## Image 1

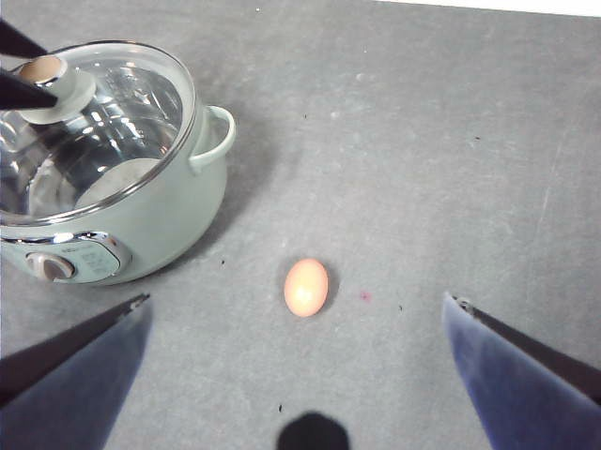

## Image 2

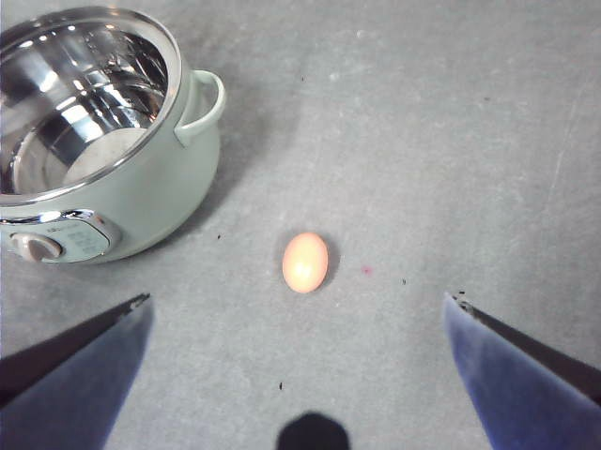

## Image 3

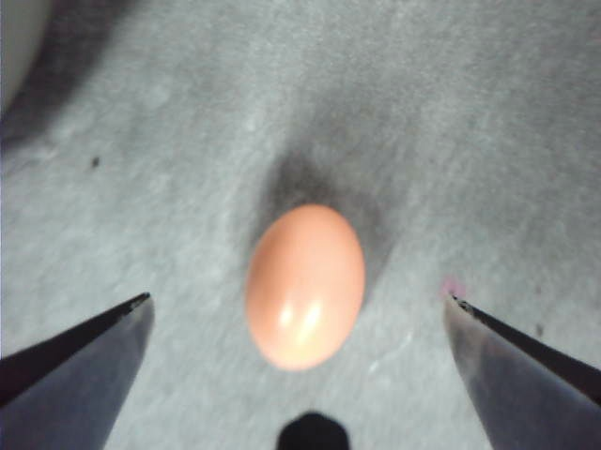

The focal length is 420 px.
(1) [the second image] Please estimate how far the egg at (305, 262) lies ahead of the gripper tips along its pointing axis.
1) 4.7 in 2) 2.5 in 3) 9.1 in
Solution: 3
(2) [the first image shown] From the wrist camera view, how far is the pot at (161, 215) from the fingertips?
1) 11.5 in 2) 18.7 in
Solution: 1
